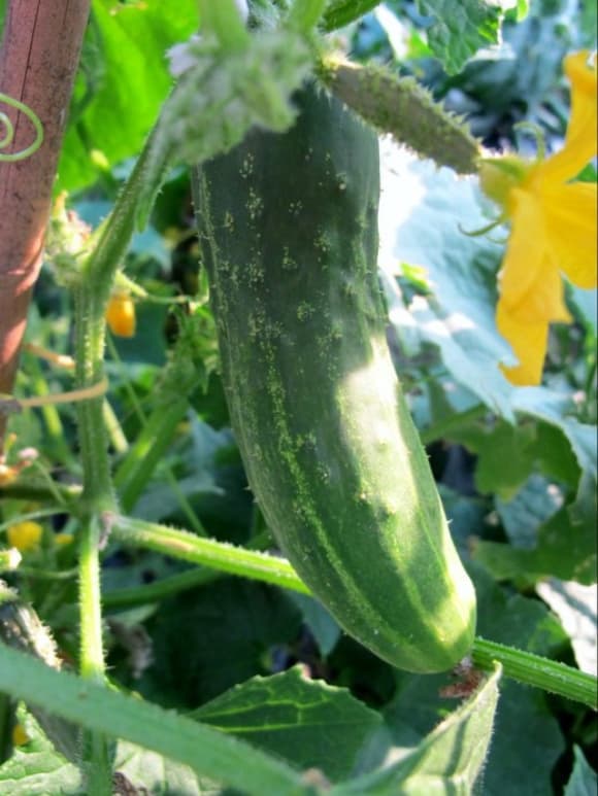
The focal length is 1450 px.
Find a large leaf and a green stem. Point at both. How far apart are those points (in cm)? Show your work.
Large leaf: at (295, 721), depth: about 45.9 cm
Green stem: at (206, 553), depth: about 46.4 cm
Offset across the image: about 6.0 cm
Depth offset = 46.4 - 45.9 = 0.5 cm
Straight-line distance = sqrt(offset across the image^2 + depth offset^2) = sqrt(6.0^2 + 0.5^2) = 6.0 cm
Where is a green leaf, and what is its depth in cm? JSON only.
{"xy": [445, 269], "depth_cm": 56.2}
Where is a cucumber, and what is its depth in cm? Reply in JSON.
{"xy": [329, 386], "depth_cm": 40.1}
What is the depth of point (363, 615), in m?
0.41
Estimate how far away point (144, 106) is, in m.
0.57
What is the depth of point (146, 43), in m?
0.54
